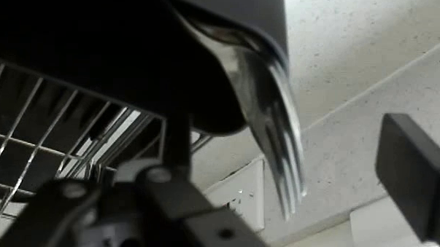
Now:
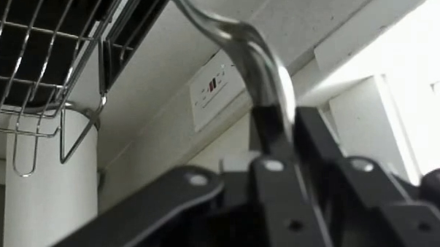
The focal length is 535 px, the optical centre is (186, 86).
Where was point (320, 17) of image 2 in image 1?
[364, 175]
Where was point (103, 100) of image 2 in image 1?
hidden
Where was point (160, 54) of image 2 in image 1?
hidden
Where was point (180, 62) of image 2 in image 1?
[194, 173]
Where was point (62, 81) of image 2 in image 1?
hidden
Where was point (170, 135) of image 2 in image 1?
out of view
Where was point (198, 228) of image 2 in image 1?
on the gripper
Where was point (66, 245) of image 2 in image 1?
on the gripper
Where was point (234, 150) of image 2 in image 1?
out of view
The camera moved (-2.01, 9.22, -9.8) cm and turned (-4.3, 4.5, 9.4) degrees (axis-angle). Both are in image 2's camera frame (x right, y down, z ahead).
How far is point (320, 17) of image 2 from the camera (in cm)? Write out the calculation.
Match in image 1: (364, 175)
Lens distortion: small
With the camera's turn undone = (364, 175) rotated by (4.3, -4.5, -9.4) degrees = (326, 107)
Disparity in y = 107 − 17 = 90 px
Pixels from centre = 107 − 86 = 21 px
Depth = (focal length × move down − pixels from centre × move ahead) ÷ disparity = (535 × 9.22 − 21 × (-9.8)) ÷ 90 = (4932.7 − (-205.8)) ÷ 90 = 5138.5 ÷ 90 = 57.1 cm
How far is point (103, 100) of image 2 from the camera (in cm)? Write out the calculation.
Match in image 1: hidden, so can't triangulate
Depth ≈ 50.7 cm
